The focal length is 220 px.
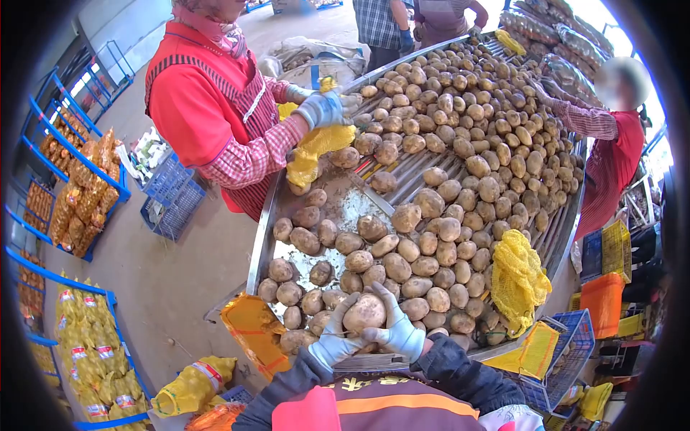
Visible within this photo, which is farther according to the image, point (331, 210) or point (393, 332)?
point (331, 210)

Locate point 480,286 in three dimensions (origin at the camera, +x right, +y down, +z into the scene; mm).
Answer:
(357, 169, 470)

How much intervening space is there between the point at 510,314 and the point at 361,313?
382 mm

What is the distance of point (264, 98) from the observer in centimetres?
43.5

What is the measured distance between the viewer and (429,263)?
0.506 meters

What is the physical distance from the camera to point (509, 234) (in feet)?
1.425

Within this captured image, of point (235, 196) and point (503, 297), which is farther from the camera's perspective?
point (235, 196)

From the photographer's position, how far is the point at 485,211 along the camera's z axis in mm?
515

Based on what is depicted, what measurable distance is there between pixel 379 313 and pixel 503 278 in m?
0.360

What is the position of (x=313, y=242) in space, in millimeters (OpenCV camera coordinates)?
(-72, 54, 559)

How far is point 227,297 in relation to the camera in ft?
1.932

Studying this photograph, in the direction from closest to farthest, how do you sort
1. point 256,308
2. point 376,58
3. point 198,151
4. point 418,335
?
point 198,151 < point 418,335 < point 256,308 < point 376,58

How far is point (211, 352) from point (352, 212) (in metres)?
1.491

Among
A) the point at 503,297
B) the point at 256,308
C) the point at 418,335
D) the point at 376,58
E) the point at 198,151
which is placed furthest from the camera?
the point at 376,58

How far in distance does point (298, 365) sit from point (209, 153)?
1.260ft

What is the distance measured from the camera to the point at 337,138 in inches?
21.26

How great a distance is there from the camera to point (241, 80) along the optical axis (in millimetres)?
355

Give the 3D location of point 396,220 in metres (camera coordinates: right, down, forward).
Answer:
(0.139, -0.001, 0.550)

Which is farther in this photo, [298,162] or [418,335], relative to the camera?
[298,162]

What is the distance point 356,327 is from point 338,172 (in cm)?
45.5

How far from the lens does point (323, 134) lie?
0.498 meters

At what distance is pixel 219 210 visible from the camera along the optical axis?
149.2 cm

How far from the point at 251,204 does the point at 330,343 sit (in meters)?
0.460
